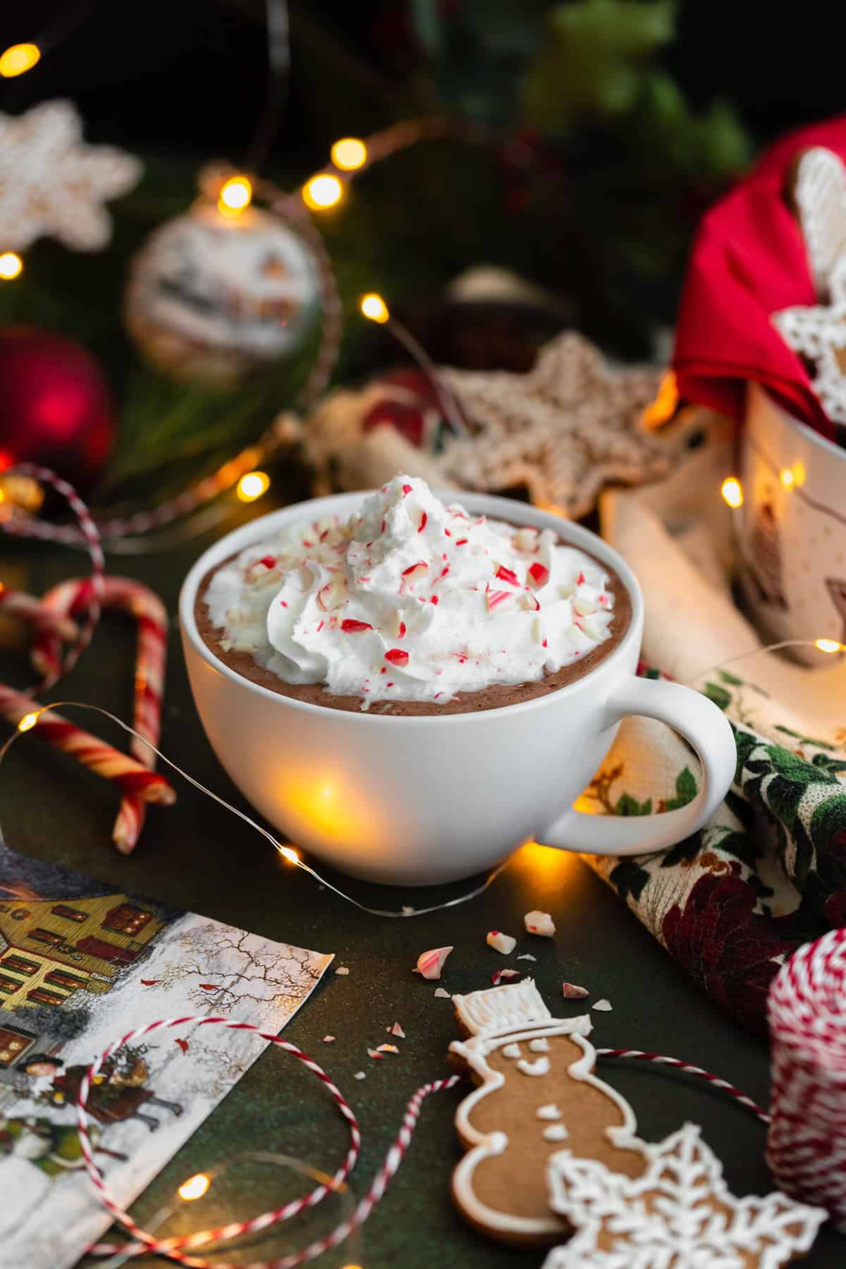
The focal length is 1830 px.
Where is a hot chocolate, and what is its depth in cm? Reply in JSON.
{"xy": [412, 609], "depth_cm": 41.7}
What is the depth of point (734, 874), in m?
0.434
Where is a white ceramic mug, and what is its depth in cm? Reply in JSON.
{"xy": [445, 756], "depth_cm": 40.7}
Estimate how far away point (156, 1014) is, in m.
0.415
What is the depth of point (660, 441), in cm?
58.1
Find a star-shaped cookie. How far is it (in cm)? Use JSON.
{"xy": [555, 428], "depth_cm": 58.5}
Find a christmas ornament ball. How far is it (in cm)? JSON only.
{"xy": [220, 295], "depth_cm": 65.4}
